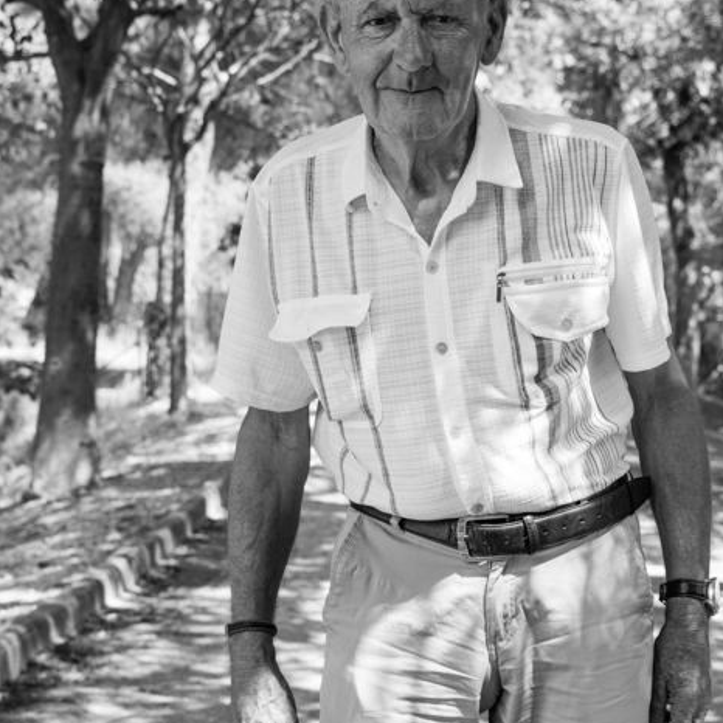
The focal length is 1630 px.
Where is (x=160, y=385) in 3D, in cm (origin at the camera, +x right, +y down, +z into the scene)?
(-314, 37, 2566)

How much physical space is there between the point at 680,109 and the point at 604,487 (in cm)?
2143

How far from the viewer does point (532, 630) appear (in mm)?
2686

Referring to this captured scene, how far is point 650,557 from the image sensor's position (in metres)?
10.1

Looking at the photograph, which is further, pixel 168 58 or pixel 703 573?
pixel 168 58

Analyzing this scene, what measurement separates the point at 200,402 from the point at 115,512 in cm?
1045

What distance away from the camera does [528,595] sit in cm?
269

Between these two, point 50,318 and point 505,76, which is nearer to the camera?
point 50,318

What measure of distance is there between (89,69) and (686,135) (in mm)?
14493

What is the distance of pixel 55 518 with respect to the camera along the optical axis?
442 inches

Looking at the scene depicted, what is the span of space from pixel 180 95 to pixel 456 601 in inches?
723

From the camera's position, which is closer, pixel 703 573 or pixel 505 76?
pixel 703 573

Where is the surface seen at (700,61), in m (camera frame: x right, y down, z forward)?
(4.33, -3.84, 20.61)

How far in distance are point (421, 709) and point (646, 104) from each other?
2322cm

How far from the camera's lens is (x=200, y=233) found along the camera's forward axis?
2234 cm

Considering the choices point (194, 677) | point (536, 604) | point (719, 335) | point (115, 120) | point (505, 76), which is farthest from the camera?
point (719, 335)

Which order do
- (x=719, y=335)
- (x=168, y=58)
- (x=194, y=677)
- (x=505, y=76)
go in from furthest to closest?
(x=719, y=335), (x=168, y=58), (x=505, y=76), (x=194, y=677)

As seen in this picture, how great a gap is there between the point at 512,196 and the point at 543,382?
0.33 m

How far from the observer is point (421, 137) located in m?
2.78

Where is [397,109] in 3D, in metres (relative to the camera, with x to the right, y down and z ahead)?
(0.06, -0.43, 2.79)

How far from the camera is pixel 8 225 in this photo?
3597 cm

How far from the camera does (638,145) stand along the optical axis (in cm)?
2818

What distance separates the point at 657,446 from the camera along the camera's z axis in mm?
2892
